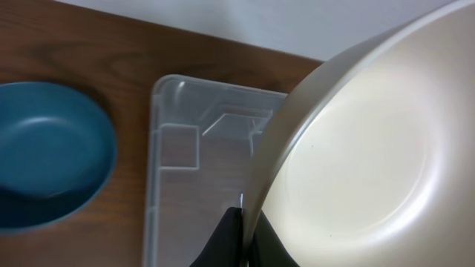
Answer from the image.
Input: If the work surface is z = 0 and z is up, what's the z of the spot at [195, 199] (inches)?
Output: 0.0 inches
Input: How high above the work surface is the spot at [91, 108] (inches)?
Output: 1.9 inches
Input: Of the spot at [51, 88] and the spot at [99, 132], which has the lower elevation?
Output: the spot at [99, 132]
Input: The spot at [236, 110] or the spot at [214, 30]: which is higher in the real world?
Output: the spot at [236, 110]
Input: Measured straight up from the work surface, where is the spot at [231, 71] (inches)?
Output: 0.0 inches
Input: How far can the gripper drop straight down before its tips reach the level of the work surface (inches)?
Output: 11.9 inches
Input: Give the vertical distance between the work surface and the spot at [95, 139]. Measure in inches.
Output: 0.8 inches
